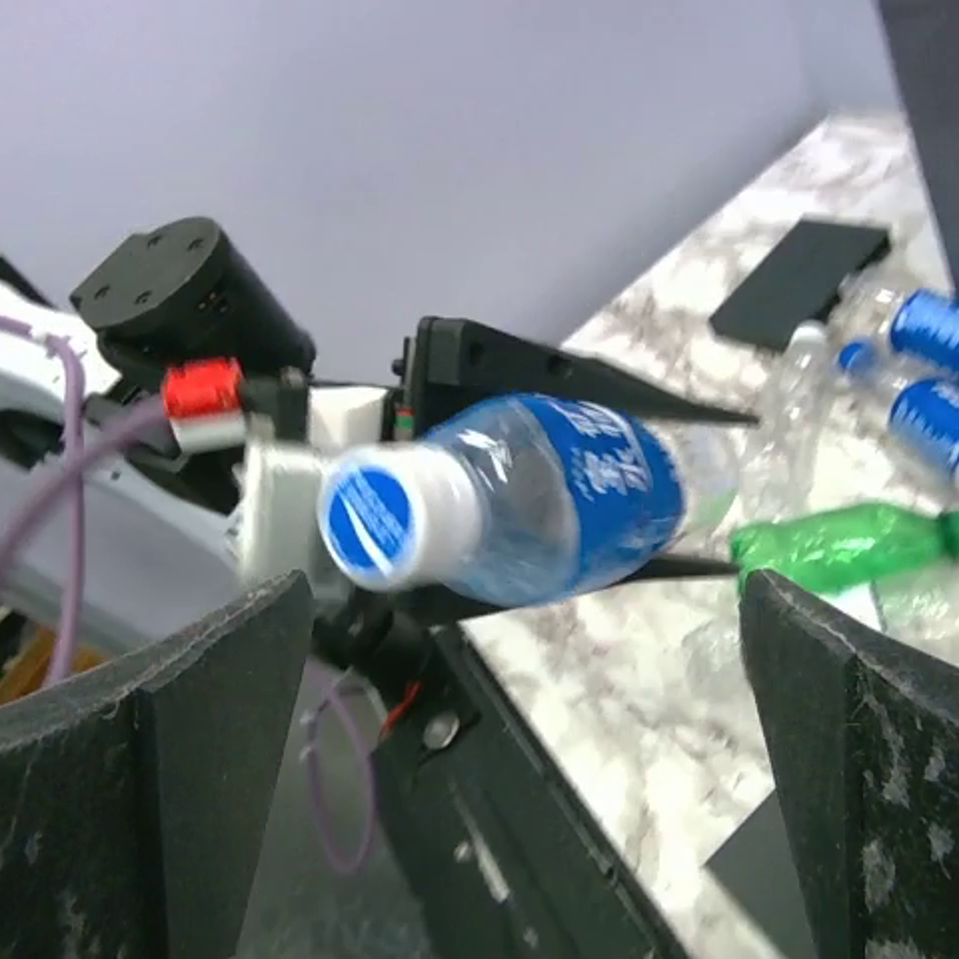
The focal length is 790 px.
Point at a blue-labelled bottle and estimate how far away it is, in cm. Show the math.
Pixel: (536, 498)
Opposite edges: (501, 396), (556, 599)
Span in the image = sqrt((556 - 501)**2 + (599 - 396)**2) = 210 px
Actual span ~ 5.6 cm
Depth = focal length * actual span / span in the image = 790 * 5.6 / 210 = 21.1 cm
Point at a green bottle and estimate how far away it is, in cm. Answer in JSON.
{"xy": [834, 550], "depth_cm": 50.8}
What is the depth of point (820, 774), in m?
0.11
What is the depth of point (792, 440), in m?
0.65
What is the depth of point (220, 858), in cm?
10.9
